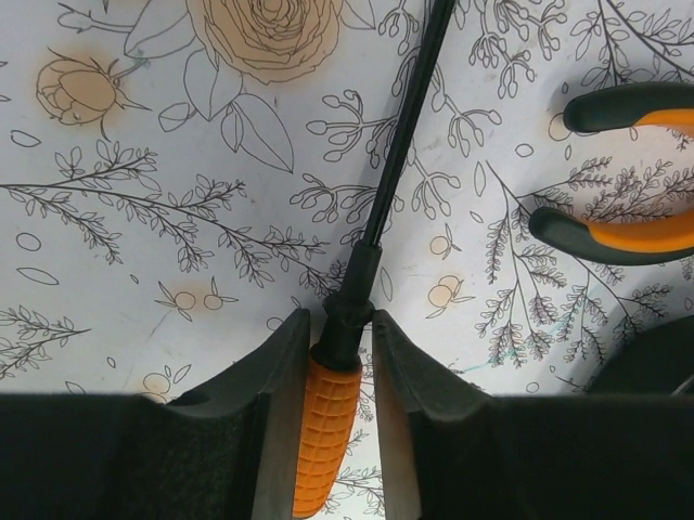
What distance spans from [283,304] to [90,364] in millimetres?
70

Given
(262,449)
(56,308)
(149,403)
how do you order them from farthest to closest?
1. (56,308)
2. (262,449)
3. (149,403)

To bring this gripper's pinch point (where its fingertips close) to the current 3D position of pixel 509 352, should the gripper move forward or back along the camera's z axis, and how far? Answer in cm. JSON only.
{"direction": "forward", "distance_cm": 2.4}

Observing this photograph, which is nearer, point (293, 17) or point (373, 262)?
point (293, 17)

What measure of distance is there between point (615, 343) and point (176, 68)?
19.6cm

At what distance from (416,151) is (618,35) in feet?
0.230

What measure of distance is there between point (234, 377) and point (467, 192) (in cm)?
9.6

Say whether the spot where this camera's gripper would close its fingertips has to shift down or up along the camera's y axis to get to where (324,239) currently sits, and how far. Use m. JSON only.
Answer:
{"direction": "up", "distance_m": 0.027}

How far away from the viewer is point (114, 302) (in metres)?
0.136

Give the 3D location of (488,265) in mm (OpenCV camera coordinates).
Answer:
(51, 0, 154)

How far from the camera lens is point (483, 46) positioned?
12.2 cm

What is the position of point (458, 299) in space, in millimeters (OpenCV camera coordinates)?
(41, 13, 158)

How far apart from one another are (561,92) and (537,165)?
2.3 cm

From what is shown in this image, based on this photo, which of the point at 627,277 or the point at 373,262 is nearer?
the point at 373,262

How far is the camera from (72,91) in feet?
0.361

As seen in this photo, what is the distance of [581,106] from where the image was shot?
12.3 cm

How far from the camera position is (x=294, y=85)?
4.65 inches

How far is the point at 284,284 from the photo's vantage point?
14.3cm

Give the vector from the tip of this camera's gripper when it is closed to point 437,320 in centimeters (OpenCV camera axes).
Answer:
(3.7, 0.2, 1.1)

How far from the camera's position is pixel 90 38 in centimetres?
10.6

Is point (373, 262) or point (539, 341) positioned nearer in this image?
point (373, 262)

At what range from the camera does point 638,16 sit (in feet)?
0.412

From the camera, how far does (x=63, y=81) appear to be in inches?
4.28

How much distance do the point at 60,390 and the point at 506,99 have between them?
179 millimetres

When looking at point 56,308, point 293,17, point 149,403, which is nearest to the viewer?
point 149,403

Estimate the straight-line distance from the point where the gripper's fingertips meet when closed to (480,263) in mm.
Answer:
55

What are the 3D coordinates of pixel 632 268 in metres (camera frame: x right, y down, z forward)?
(0.112, 0.001, 0.165)
